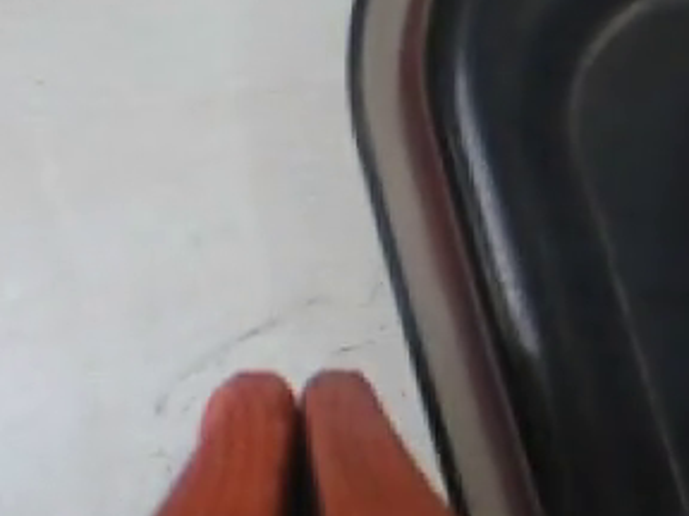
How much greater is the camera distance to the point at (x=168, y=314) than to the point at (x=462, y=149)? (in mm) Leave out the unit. 76
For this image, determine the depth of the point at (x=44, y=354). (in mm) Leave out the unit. 230
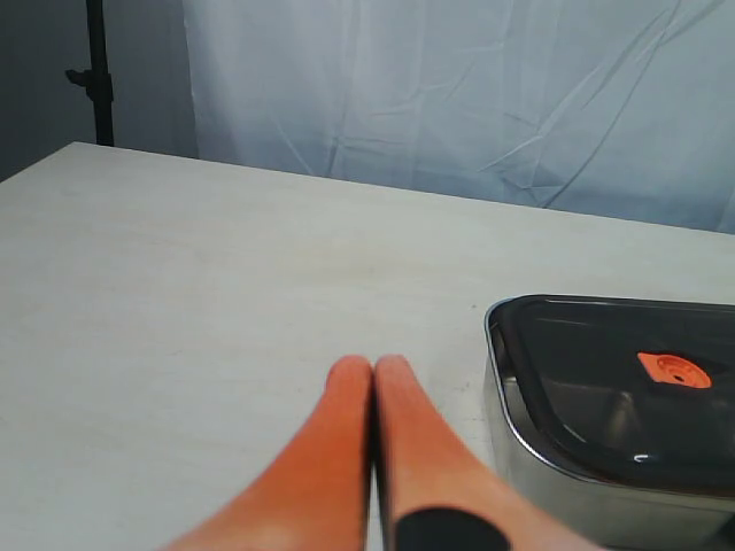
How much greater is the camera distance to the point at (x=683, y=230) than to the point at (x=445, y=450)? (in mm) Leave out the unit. 596
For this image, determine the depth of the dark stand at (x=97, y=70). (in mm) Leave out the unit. 715
